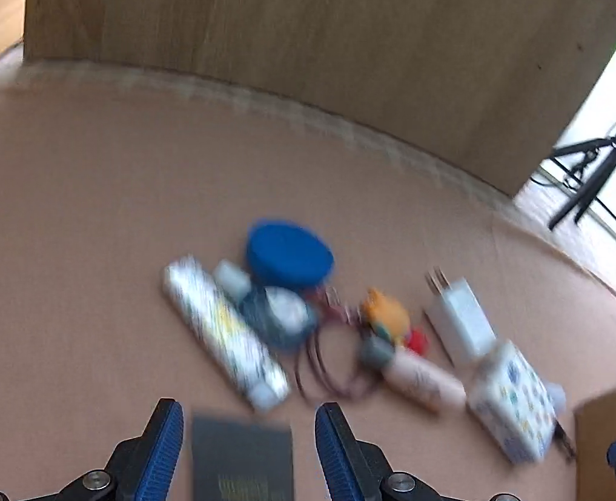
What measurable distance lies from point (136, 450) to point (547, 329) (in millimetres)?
352

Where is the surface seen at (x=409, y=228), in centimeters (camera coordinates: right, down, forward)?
(7.8, -1.9, 27.9)

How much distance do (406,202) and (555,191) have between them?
1.285 feet

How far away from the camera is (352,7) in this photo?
25.8 centimetres

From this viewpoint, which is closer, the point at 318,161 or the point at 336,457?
the point at 336,457

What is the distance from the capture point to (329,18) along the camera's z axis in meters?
0.27

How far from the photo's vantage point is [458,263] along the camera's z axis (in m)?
0.28

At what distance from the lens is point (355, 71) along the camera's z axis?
0.983 feet

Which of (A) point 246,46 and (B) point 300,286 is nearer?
(B) point 300,286

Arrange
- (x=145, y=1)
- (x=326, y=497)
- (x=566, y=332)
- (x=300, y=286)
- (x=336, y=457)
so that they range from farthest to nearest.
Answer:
(x=566, y=332), (x=145, y=1), (x=300, y=286), (x=326, y=497), (x=336, y=457)

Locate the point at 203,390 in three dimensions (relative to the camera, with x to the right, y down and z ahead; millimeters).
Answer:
(-48, 64, 158)

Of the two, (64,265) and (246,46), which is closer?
(64,265)

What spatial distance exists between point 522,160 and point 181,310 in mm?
381

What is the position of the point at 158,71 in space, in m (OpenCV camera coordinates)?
(-0.122, -0.162, 0.282)

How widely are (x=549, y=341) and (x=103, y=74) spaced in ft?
1.50

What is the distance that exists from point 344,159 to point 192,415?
222 millimetres

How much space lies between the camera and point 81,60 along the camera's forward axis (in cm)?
26.1

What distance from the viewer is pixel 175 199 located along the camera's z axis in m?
0.21

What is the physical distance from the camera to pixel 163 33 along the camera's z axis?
10.23 inches

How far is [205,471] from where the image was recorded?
138 millimetres

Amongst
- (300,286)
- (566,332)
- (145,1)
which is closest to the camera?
(300,286)

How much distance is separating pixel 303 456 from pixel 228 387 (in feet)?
0.17

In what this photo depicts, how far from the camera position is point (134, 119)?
239 mm
